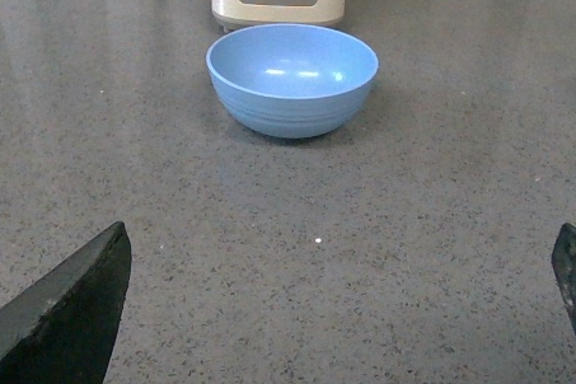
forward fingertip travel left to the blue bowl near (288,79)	35.1 centimeters
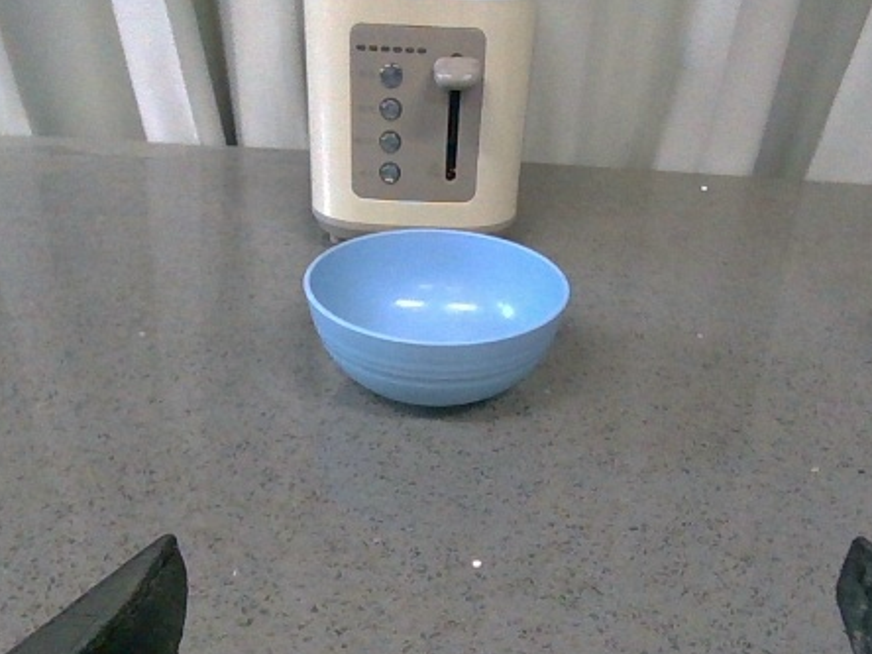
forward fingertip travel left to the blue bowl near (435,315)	35.2 centimeters
